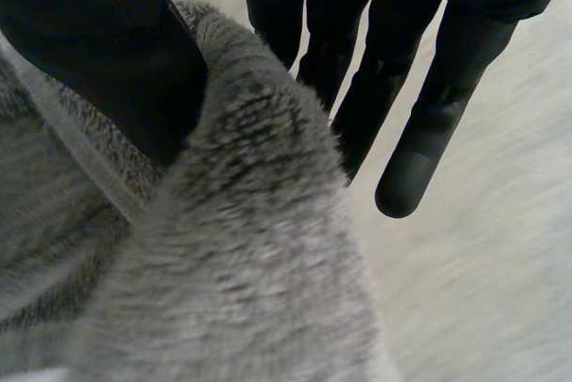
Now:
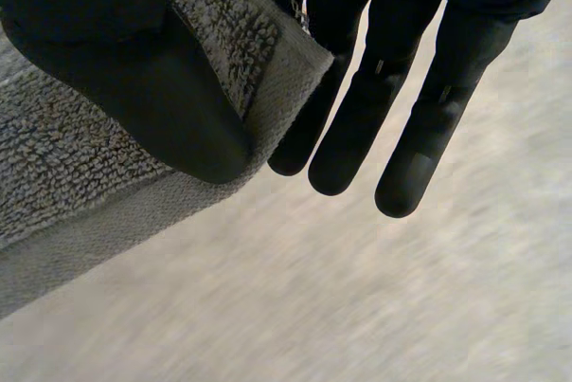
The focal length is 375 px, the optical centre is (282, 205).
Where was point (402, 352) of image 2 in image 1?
out of view
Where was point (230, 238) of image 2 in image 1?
[469, 228]
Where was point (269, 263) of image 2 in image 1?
[512, 254]
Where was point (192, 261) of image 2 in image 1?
[431, 251]
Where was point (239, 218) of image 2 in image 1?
[478, 208]
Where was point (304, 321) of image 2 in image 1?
[555, 317]
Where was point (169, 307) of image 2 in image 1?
[410, 295]
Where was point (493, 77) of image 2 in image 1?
out of view
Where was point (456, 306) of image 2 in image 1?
out of view
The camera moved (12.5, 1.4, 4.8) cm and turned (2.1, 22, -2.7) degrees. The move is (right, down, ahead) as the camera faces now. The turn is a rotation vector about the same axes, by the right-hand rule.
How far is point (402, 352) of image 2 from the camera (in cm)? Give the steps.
In image 1: out of view, so can't triangulate
Depth by eye ≈ 64.5 cm
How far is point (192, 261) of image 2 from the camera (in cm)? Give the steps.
In image 1: (431, 251)
Lens distortion: small
Corrected for the turn = (431, 251) rotated by (-2.1, -22, 2.7) degrees = (278, 265)
Disparity in x = 278 − 192 = 86 px
Pixels from centre = 278 − 282 = -4 px
Depth = (focal length × move right − pixels from centre × move ahead) / disparity = (375 × 12.5 − (-4) × 4.8) / 86 = (4687.5 − (-19.2)) / 86 = 4706.7 / 86 = 54.7 cm
